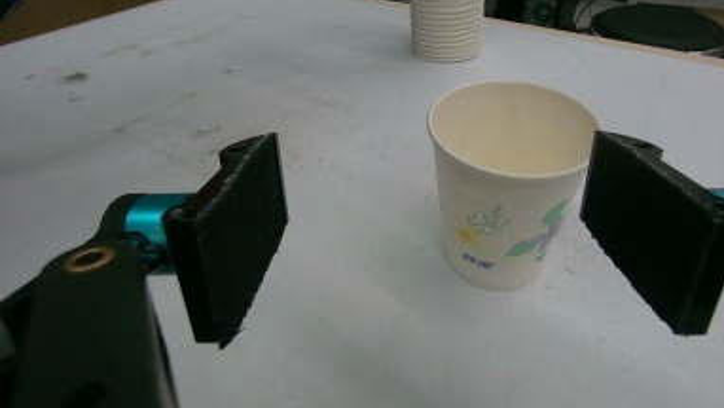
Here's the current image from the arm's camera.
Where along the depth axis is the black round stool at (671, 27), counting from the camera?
~101.2 centimeters
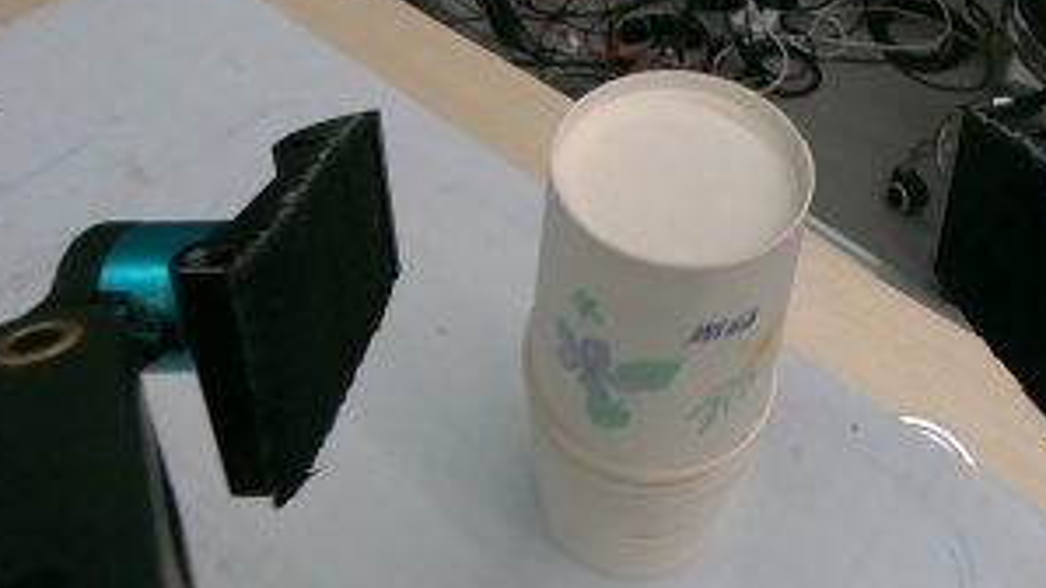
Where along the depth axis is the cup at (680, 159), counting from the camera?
~17.2 centimeters
